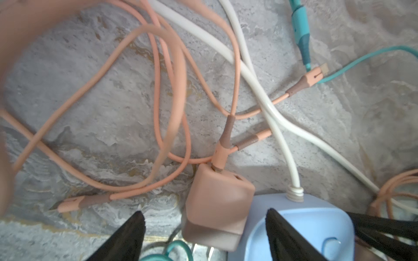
1. How far is the peach plug located at 217,210 laterally from where the fingertips are? Roughly is fine.
To line the gripper up with the peach plug located at 217,210, it needs to move 9mm right.
